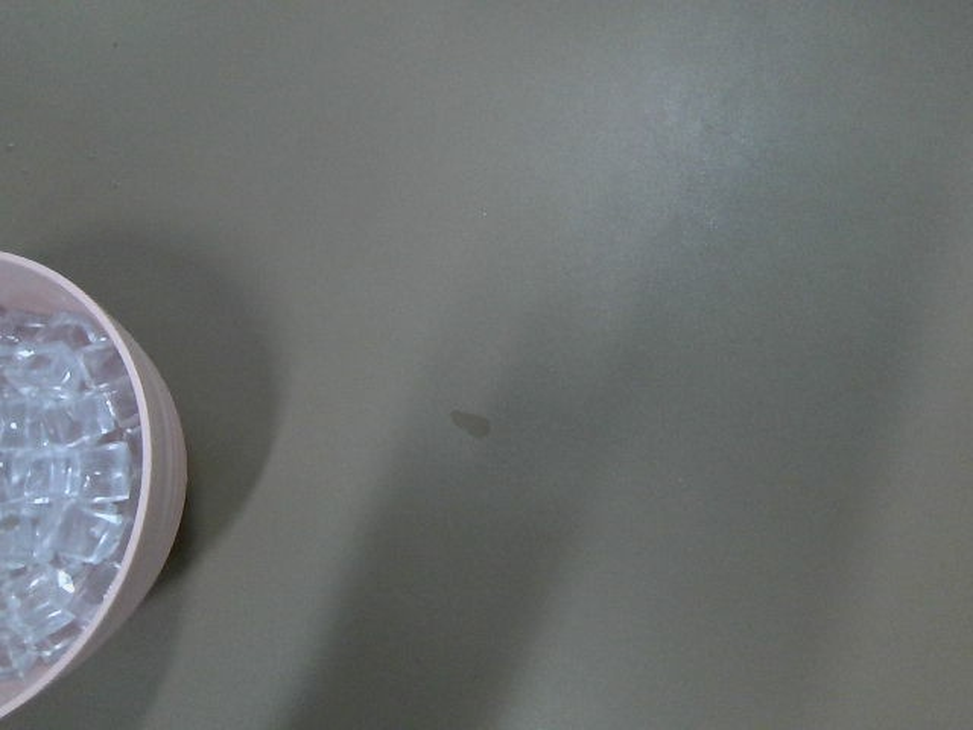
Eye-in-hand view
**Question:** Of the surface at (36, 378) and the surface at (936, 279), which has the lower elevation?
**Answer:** surface at (936, 279)

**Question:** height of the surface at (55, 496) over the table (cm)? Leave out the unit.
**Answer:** 6.4

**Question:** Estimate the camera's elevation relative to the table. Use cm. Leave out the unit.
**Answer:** 36.5

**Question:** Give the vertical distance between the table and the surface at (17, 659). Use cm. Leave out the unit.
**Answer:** 5.7

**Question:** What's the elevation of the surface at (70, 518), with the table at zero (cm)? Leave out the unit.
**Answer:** 6.1

